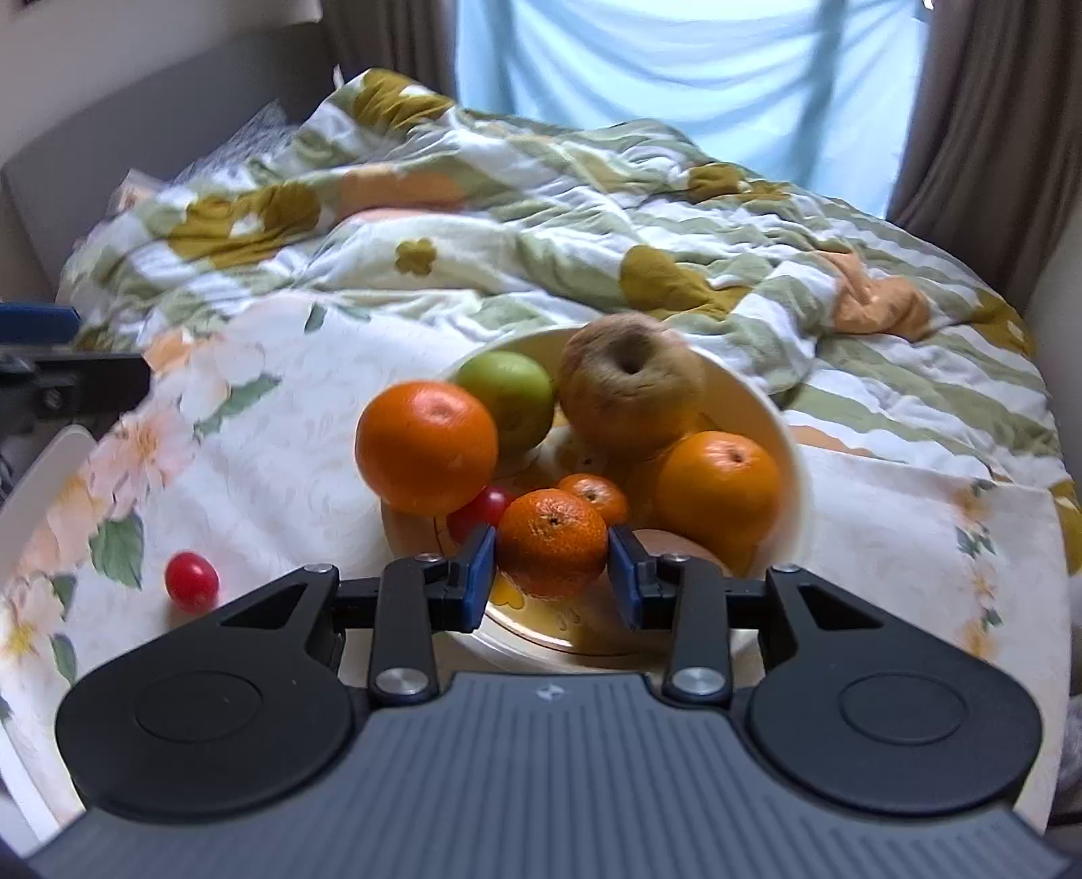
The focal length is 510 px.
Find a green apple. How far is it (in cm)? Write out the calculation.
Position in the image: (512, 386)
Endpoints: (485, 352), (541, 441)
Apparent size = √((541 - 485)² + (441 - 352)²) = 105 px
Actual size ≈ 5.1 cm
Distance from the camera = focal length × actual size / apparent size = 510 × 5.1 / 105 = 24.8 cm
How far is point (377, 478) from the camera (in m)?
0.190
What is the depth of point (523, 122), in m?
1.154
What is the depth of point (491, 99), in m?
1.351
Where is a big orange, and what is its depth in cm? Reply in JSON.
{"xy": [426, 437], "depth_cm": 18.4}
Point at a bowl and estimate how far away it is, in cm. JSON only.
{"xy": [524, 633], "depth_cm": 19.1}
